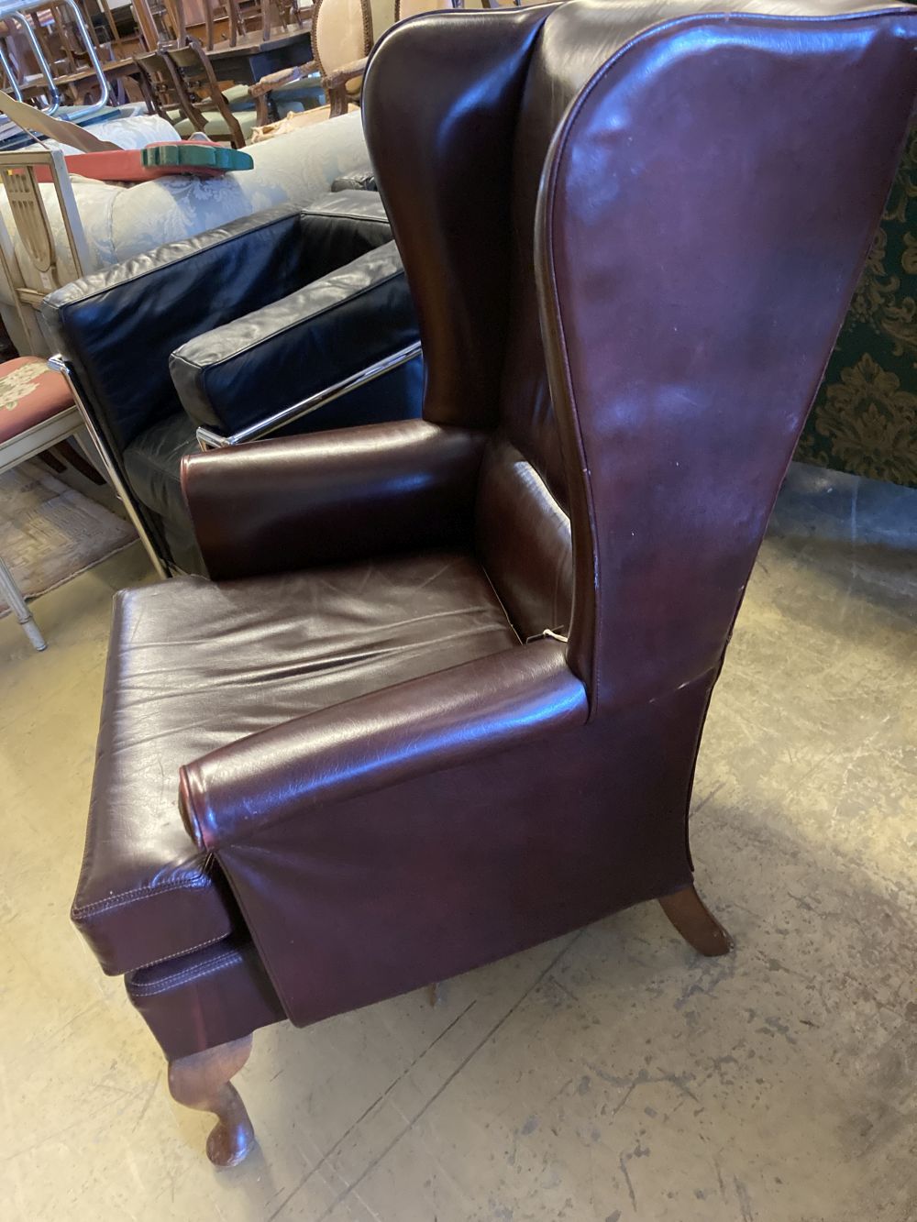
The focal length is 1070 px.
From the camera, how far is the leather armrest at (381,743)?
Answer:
It's roughly 1153 mm from the lens.
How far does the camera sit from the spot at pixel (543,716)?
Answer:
1172 mm.
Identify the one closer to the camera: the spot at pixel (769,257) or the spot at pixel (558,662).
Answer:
That would be the spot at pixel (769,257).
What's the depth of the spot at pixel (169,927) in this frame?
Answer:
Approximately 1252 mm.
